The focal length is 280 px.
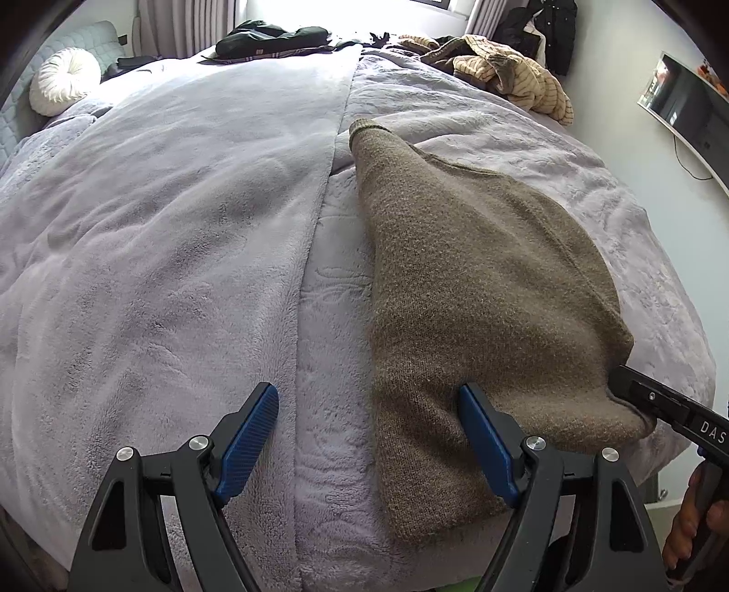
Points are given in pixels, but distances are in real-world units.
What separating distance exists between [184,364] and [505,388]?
0.544 ft

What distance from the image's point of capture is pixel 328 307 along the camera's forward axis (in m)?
0.165

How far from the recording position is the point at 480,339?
0.120 m

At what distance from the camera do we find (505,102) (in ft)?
1.514

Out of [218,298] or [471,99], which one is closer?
[218,298]

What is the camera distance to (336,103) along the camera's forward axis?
13.31 inches

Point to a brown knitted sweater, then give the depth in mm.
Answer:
(479, 281), 132 mm

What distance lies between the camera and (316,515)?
0.316ft

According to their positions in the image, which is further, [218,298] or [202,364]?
[218,298]

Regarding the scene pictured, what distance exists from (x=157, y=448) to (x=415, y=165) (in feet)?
0.761

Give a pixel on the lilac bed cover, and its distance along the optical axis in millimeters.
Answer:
(159, 251), 153 millimeters

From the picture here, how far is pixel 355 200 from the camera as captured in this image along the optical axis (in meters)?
0.222

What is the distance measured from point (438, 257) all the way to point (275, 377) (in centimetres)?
10.0

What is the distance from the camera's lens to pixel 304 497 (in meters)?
0.101

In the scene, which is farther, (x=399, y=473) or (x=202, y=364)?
(x=202, y=364)

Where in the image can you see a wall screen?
[689, 118]

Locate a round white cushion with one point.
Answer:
(64,84)

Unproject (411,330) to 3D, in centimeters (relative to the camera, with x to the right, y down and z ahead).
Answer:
(2.0, 0.9, 12.1)

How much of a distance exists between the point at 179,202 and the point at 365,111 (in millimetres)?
300

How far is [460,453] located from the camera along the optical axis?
99mm

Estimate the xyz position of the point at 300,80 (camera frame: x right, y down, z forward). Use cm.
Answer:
(-12.0, -41.3, 37.1)
